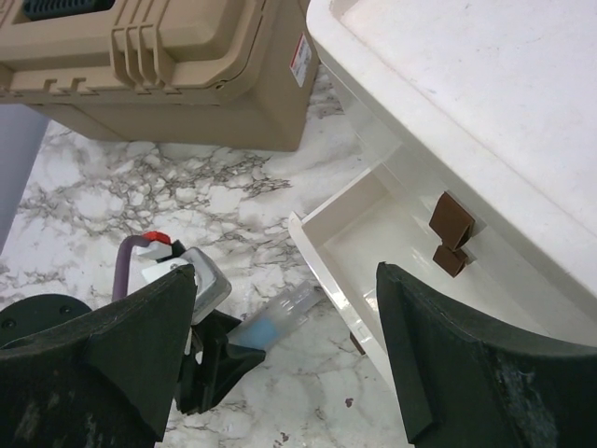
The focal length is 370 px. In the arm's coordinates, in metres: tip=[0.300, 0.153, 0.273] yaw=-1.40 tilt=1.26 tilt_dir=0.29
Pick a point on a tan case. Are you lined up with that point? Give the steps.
Tan case: at (154, 70)
Where the gripper would land if lowered straight down: (388, 331)
Offset right in the picture ~ -0.155 m
Offset up in the picture ~ 0.218 m
Picture right, in the arm's axes = (cos(yaw), sin(yaw)) = (cos(-1.40), sin(-1.40)) = (0.170, -0.985)
Picture up, in the arm's axes = (-sin(yaw), cos(yaw)) = (0.985, 0.170)
Move = offset right * picture right + offset up * picture up = -0.155 * (0.170, -0.985) + 0.218 * (0.985, 0.170) = (0.188, 0.190) m
Goal = tip + move = (0.300, 0.153) + (0.188, 0.190) = (0.488, 0.343) m
Length of the move = sqrt(0.188**2 + 0.190**2) = 0.267 m
Lined up (within 0.02 m)? 0.267 >= 0.02, so no
